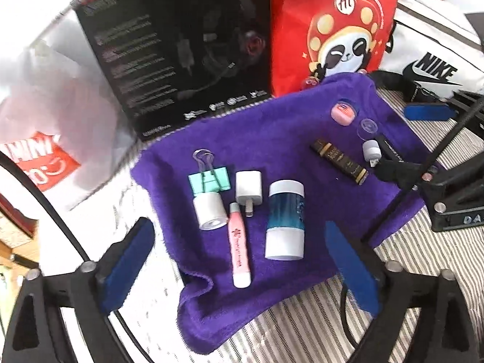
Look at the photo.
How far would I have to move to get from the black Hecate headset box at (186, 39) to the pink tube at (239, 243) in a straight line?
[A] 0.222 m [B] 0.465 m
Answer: A
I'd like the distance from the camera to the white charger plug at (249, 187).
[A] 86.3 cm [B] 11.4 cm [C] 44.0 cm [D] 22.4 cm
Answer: D
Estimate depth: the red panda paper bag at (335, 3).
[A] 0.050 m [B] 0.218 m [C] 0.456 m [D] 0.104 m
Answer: B
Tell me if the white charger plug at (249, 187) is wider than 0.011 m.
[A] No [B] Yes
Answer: B
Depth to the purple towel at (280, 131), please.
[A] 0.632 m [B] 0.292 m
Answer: B
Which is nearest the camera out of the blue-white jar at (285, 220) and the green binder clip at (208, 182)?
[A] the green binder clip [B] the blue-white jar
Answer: B
